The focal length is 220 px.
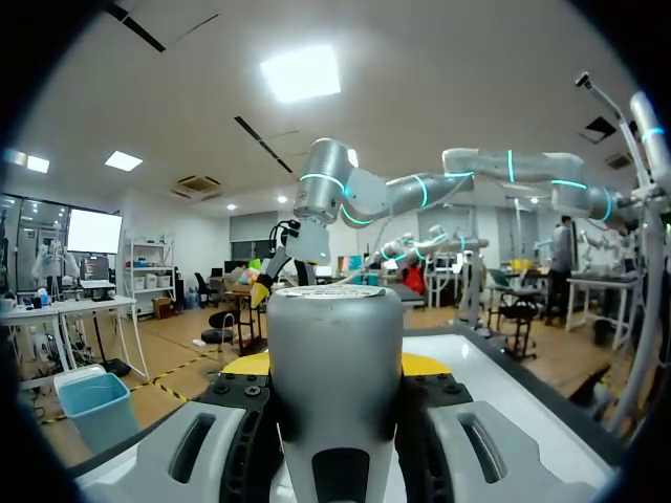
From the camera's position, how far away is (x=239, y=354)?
83.79 inches

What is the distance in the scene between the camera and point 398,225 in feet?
15.323

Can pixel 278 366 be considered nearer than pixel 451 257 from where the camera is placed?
Yes

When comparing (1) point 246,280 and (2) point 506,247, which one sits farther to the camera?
(2) point 506,247

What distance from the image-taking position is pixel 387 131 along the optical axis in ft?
7.854

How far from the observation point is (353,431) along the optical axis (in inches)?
2.43

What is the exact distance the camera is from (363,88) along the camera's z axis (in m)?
1.632

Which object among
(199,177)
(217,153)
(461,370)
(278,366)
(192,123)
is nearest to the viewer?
(278,366)

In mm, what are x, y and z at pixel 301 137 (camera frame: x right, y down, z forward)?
(-501, -1554, 2506)

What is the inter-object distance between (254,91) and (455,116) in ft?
7.072

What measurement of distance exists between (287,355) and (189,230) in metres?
5.645

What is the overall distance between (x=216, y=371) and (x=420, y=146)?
3.674m

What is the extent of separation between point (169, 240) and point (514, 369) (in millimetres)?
5417

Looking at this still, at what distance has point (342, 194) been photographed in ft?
1.523

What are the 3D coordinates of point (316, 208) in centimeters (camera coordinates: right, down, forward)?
(-4.7, -9.9, 41.9)

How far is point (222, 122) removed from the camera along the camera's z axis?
73.75 inches

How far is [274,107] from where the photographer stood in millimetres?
1827

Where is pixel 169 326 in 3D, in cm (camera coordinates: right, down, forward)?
(-283.3, 111.3, 274.1)

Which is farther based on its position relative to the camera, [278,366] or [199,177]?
[199,177]

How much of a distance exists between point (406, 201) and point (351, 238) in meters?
4.346

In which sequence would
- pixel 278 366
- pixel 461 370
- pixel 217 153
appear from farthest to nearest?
pixel 217 153, pixel 461 370, pixel 278 366

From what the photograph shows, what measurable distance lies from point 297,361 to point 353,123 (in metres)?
2.719

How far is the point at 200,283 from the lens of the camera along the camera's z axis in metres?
4.520
